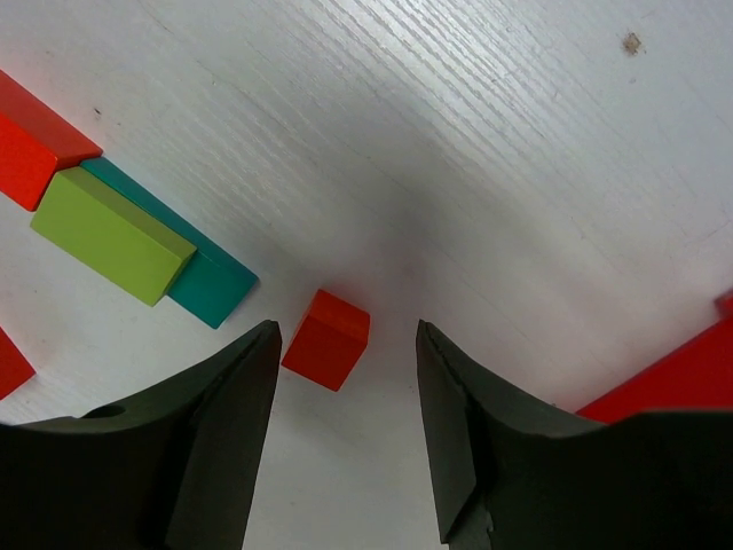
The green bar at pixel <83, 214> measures 2.7cm across.
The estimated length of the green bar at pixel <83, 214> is 5.1cm.
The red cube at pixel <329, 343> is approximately 2.4cm in width.
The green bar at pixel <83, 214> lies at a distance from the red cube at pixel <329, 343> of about 9.7cm.
